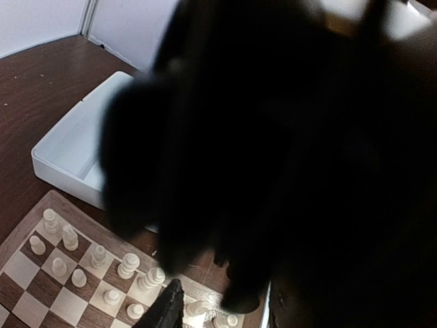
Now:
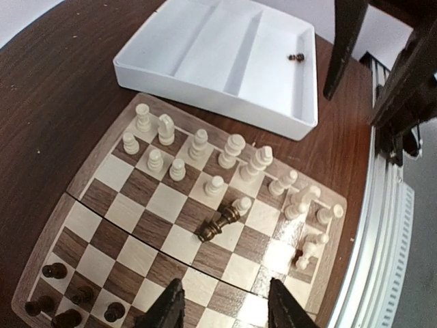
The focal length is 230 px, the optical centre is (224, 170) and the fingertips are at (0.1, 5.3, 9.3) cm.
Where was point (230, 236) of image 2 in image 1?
out of view
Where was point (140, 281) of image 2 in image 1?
out of view
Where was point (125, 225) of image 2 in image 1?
[31, 323]
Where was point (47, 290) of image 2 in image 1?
out of view
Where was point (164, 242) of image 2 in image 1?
out of view
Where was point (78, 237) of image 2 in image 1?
out of view
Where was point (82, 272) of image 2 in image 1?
out of view
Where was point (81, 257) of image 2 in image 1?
out of view
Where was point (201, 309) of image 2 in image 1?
out of view
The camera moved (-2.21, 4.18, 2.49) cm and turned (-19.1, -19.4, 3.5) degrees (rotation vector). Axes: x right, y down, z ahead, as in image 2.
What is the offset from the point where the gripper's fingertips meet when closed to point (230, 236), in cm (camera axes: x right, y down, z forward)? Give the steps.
Match in image 1: out of view, so can't triangulate
Depth ≈ 21.3 cm
Right of the camera = (x - centre x) · depth / focal length = (230 - 224) · 21.3 / 230 = 0.6 cm
Down from the camera = (y - centre y) · depth / focal length = (236 - 170) · 21.3 / 230 = 6.1 cm
Offset = (right, down, depth) - fingertips = (0.6, 6.1, 21.3) - (0.1, 5.3, 9.3) = (0.5, 0.8, 12.0) cm
Between the fingers? no
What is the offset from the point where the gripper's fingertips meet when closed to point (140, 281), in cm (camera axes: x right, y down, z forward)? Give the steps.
Match in image 1: out of view, so can't triangulate
Depth ≈ 17.9 cm
Right of the camera ≈ -7.5 cm
Down from the camera ≈ 9.9 cm
Offset = (right, down, depth) - fingertips = (-7.5, 9.9, 17.9) - (0.1, 5.3, 9.3) = (-7.6, 4.6, 8.6) cm
Between the fingers? no
